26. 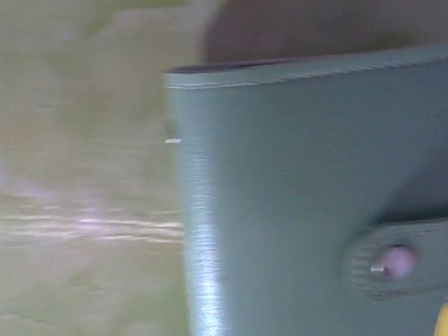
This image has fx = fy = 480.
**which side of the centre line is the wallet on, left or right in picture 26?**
Right.

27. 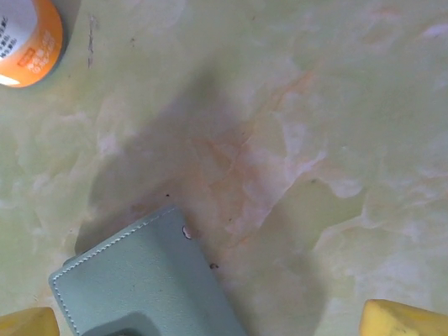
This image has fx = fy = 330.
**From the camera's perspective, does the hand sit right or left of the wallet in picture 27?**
Right.

